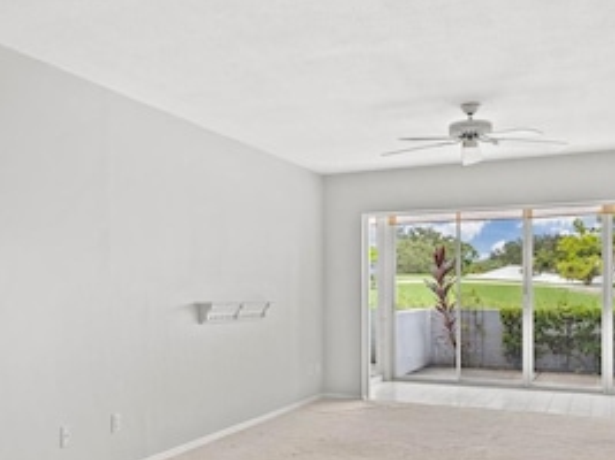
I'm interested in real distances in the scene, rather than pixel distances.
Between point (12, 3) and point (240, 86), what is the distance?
165cm

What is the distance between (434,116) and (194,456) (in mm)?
3002

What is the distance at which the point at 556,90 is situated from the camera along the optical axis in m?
4.86

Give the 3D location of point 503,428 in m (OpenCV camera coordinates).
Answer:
(1.61, 1.67, 6.10)

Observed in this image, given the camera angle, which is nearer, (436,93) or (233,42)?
(233,42)

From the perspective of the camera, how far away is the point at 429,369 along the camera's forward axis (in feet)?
32.0

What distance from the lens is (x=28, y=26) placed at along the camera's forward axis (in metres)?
3.51

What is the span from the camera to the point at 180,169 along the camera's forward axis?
5347 mm

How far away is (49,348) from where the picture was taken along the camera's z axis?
3.92 metres

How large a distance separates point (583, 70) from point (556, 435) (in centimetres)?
294

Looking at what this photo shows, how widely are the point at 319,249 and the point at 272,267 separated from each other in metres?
1.20

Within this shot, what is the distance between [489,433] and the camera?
19.4 feet

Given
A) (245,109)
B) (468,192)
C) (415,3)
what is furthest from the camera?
(468,192)

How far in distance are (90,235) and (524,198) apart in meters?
4.49

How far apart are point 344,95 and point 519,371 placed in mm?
5560

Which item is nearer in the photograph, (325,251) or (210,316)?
(210,316)

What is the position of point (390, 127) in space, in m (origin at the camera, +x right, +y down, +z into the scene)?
(0.62, -0.78, 5.81)

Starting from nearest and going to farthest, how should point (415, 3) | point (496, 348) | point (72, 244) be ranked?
point (415, 3) < point (72, 244) < point (496, 348)

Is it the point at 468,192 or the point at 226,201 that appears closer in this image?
the point at 226,201

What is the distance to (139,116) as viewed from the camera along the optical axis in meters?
4.89

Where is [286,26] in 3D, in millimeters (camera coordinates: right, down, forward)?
(-115, -973, 3616)

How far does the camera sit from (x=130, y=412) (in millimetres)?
4581

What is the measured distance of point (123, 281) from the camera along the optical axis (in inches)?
181
